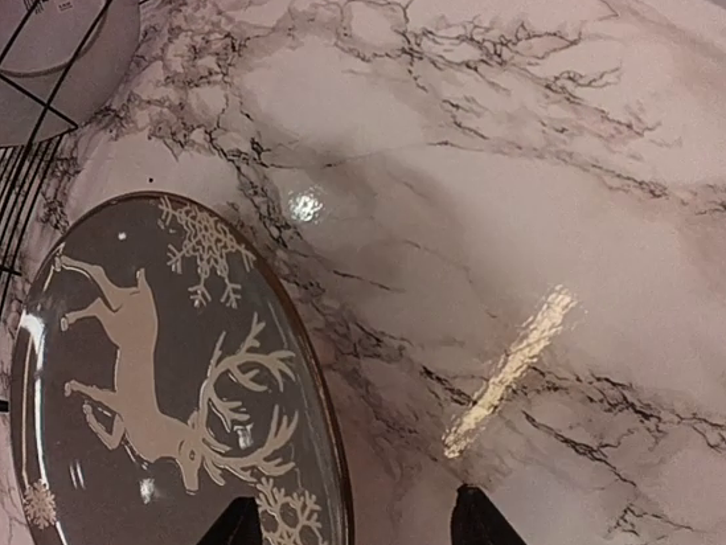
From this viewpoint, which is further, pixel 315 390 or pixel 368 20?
pixel 368 20

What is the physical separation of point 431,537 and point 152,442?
11.3cm

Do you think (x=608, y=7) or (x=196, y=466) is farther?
(x=608, y=7)

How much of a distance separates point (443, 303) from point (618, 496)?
0.094 meters

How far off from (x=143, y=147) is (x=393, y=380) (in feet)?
0.754

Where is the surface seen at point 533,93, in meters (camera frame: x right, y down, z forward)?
(0.073, -0.077, 0.176)

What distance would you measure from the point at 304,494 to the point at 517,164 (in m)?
0.141

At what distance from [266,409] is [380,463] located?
2.10 inches

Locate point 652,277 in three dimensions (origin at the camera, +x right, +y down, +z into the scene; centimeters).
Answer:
(10.2, 0.1, 13.9)

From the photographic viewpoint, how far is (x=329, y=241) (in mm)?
194

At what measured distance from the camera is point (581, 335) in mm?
144

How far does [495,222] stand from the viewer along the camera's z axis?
0.551ft

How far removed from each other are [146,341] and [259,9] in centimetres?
23.3

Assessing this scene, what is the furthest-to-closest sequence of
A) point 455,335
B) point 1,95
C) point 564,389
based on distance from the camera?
point 1,95
point 455,335
point 564,389

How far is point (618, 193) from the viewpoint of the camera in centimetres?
15.2

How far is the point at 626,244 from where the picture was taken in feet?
0.478

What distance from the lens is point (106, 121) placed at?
0.312 metres

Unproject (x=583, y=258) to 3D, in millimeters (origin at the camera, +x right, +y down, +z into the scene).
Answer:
(79, -5, 151)

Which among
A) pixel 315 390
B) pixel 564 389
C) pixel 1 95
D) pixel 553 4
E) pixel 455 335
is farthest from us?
pixel 1 95

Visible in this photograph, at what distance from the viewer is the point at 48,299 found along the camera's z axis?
0.187 meters

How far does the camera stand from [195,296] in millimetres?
150

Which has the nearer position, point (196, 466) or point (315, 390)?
point (315, 390)

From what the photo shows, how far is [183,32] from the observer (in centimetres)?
30.6
